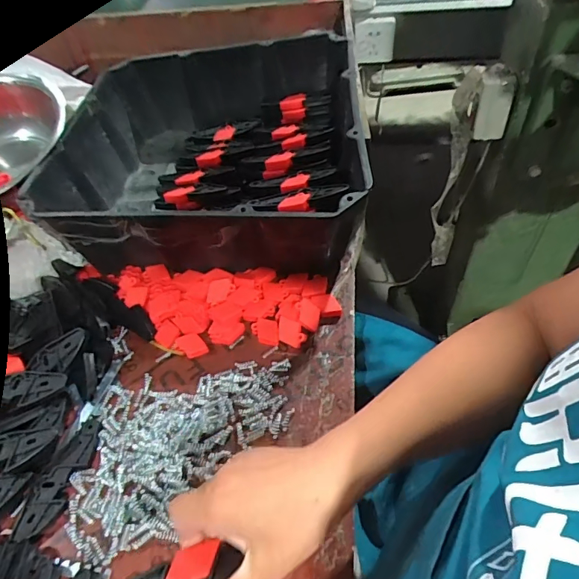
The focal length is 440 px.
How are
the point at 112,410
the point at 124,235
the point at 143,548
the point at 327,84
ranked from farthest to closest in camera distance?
the point at 327,84, the point at 124,235, the point at 112,410, the point at 143,548

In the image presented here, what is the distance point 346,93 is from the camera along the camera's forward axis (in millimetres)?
660

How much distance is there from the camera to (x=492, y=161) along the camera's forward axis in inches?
29.54

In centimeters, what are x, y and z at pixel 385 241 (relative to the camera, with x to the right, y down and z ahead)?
(40.9, -20.6, 186.2)

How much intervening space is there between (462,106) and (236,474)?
2.339 feet

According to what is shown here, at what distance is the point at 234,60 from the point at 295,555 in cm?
78.8

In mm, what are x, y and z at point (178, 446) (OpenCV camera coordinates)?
(-118, 167, 462)

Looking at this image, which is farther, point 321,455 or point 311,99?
point 311,99

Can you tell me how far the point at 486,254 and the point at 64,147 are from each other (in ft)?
2.616

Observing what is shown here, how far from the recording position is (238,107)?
880mm

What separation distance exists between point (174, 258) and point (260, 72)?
41.3cm

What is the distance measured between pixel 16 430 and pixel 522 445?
0.493m

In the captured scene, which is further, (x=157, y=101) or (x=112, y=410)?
(x=157, y=101)

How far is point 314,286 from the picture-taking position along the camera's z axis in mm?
591

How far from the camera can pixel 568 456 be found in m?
0.192

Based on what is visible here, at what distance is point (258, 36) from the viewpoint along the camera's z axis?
112.9 centimetres

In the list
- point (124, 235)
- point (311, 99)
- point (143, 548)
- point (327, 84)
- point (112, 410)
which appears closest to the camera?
point (143, 548)

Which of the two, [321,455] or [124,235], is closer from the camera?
[321,455]

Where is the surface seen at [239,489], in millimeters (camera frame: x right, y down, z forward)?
(-33, 133, 289)

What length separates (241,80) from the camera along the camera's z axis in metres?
0.830

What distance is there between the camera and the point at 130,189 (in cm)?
80.4

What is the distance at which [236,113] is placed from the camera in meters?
0.889

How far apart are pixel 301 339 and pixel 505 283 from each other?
637 millimetres
